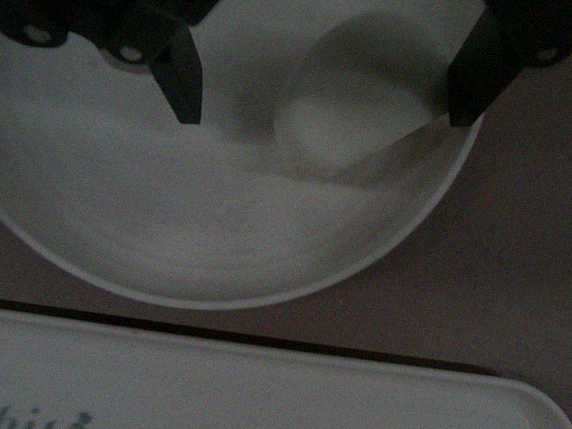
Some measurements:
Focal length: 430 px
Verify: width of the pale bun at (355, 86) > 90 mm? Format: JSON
{"answer": false}
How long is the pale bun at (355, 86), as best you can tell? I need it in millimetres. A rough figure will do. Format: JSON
{"answer_mm": 64}
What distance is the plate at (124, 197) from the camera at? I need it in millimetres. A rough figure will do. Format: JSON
{"answer_mm": 166}
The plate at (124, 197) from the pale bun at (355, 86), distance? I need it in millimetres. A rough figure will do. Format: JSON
{"answer_mm": 96}
